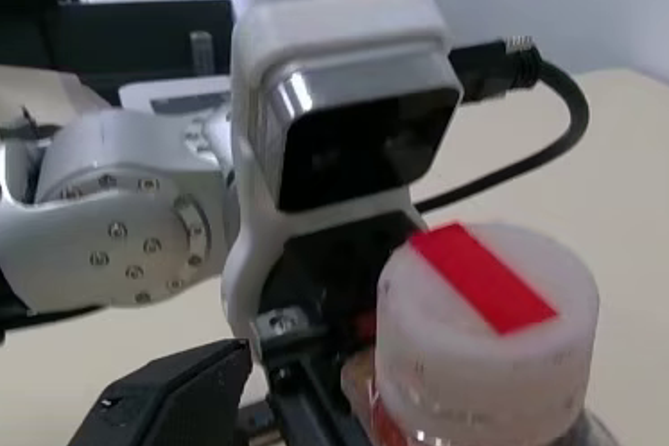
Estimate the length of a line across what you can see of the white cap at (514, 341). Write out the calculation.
Real size ≈ 3.8 cm
Edge pixels: (378, 336), (591, 345)
Size in the image = √((591 − 378)² + (345 − 336)²) = 213 px
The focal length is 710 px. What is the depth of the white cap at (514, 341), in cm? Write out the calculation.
Distance from the camera = focal length × real size / size in the image = 710 × 3.8 / 213 = 12.7 cm
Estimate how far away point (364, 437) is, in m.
0.150
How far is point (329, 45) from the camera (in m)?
0.153
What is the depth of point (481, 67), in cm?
17.9
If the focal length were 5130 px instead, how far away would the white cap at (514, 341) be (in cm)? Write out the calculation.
Distance from the camera = focal length × real size / size in the image = 5130 × 3.8 / 213 = 91.5 cm
